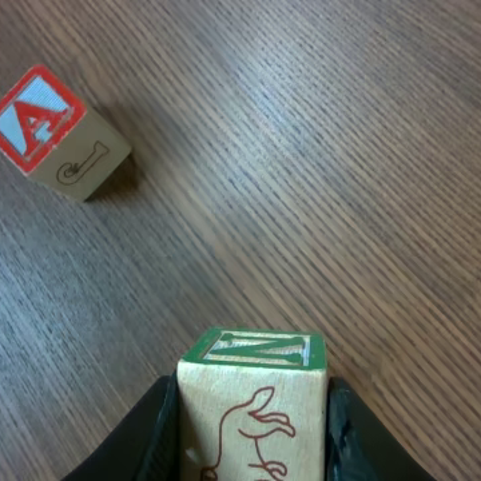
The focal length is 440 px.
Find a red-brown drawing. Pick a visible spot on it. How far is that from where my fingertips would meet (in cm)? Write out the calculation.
Where the fingertips would meet: pixel (253, 398), depth ≈ 9.5 cm
Red-brown drawing: pixel (247, 425), depth ≈ 8.4 cm
Forward = object depth − fingertip depth = 8.4 − 9.5 = -1.1 cm
Right of the fingertips ≈ -0.1 cm
Down from the fingertips ≈ 0.1 cm
Straight-line distance = √(forward² + right² + down²) = √((-1.1)² + (-0.1)² + 0.1²) = 1.1 cm
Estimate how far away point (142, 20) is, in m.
0.175
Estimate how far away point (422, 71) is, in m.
0.145
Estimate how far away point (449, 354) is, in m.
0.127
